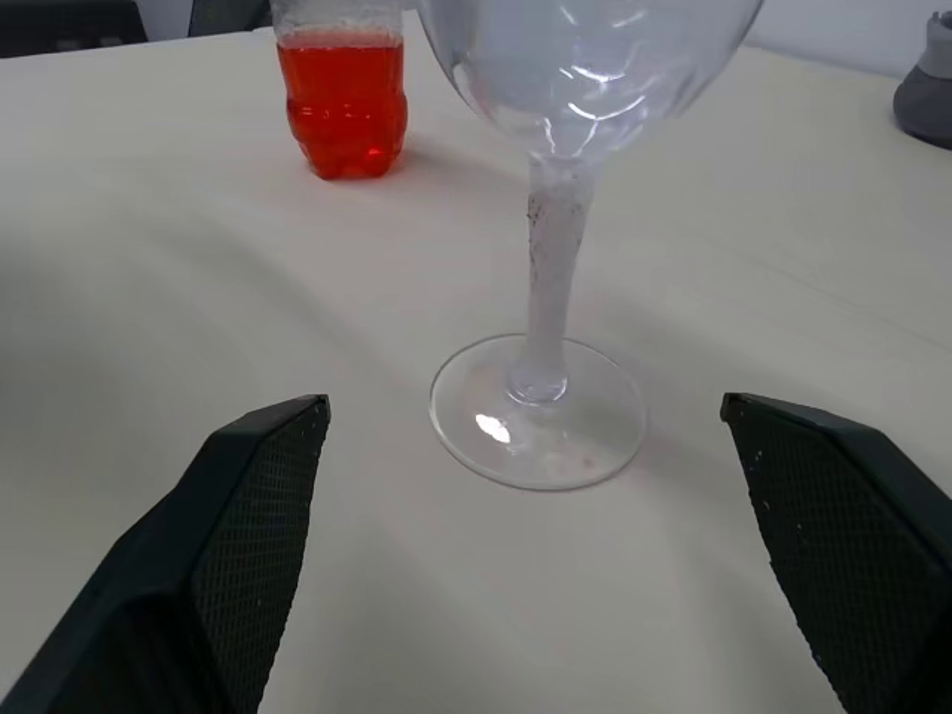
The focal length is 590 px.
Out of the red drink and the stem, which is closer in? Tell me briefly.
=> Closer: the stem
I'd like to know the width of the red drink. Tell me briefly.
=> Around 6 centimeters across.
